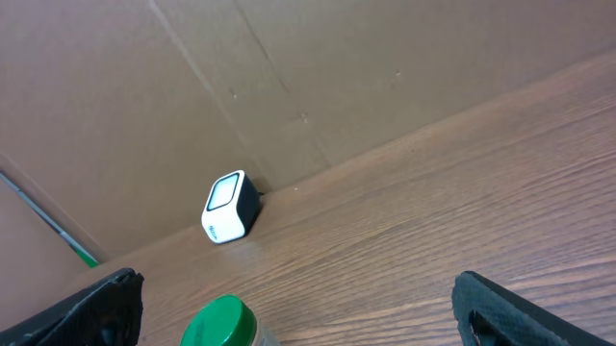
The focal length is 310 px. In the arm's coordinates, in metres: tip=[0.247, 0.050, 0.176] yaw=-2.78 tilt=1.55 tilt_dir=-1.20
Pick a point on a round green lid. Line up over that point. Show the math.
Round green lid: pixel (223, 325)
Spot straight below the gripper: below the picture
Gap right in the picture: about -0.144 m
Gap up in the picture: about 0.115 m
Picture right, in the arm's axes = (cos(yaw), sin(yaw)) = (cos(-2.78), sin(-2.78)) = (-0.935, -0.354)
Picture up, in the arm's axes = (-sin(yaw), cos(yaw)) = (0.354, -0.935)
Move = gap right * picture right + gap up * picture up = -0.144 * (-0.935, -0.354) + 0.115 * (0.354, -0.935) = (0.175, -0.057) m
New position = tip + move = (0.247, 0.050) + (0.175, -0.057) = (0.422, -0.007) m
Distance to move = sqrt(0.175^2 + (-0.057)^2) = 0.184 m
Lined up before the move (within 0.02 m)? 0.184 >= 0.02, so no
